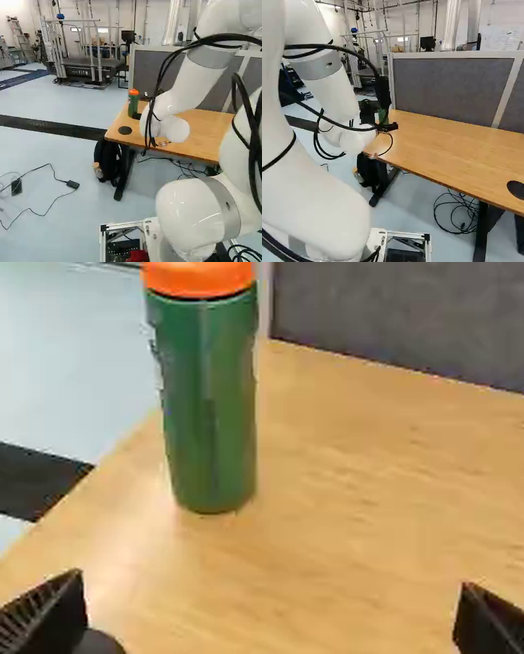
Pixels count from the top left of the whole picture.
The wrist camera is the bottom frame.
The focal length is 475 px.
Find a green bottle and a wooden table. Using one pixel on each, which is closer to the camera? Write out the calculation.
Green bottle: pixel (208, 402), depth ≈ 33.1 cm
Wooden table: pixel (411, 525), depth ≈ 41.2 cm
Compare the depths: 33.1 < 41.2
Answer: green bottle
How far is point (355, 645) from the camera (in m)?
0.33
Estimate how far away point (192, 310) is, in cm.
28.6
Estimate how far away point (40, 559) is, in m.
0.37
